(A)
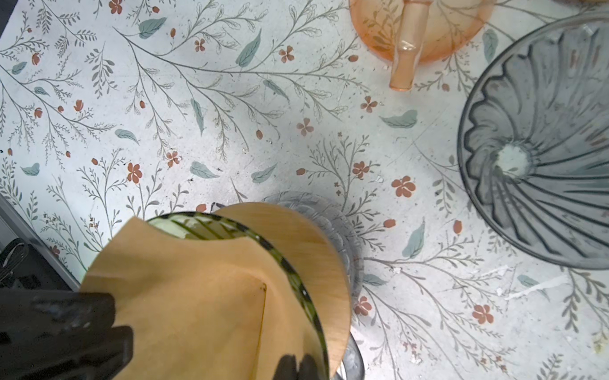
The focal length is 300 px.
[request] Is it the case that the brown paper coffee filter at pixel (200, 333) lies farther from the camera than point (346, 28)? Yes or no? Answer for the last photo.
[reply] No.
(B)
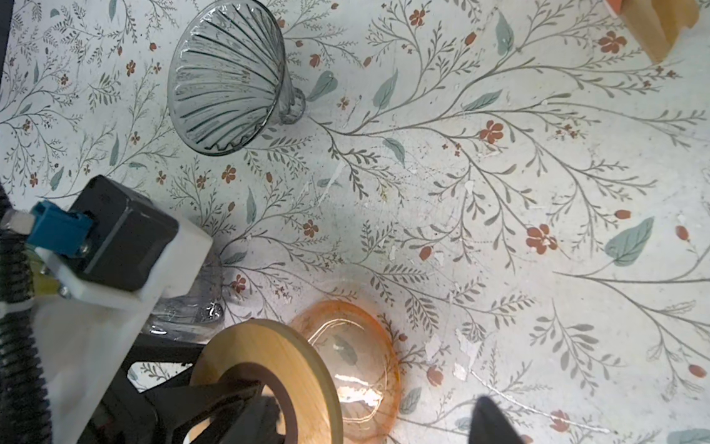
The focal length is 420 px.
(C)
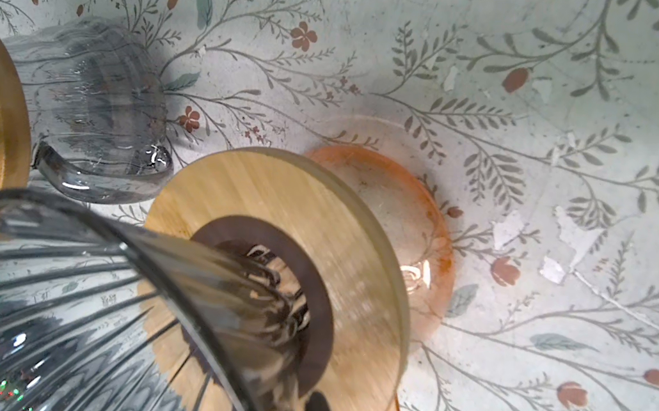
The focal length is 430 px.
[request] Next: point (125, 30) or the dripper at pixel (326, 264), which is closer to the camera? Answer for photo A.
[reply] The dripper at pixel (326, 264).
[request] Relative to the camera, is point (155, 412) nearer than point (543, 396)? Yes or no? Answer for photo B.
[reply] Yes.
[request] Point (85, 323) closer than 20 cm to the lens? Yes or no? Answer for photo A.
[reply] Yes.
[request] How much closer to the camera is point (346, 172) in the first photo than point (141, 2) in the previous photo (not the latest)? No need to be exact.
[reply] 23 cm.
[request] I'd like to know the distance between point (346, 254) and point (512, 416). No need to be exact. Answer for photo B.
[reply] 16 cm.
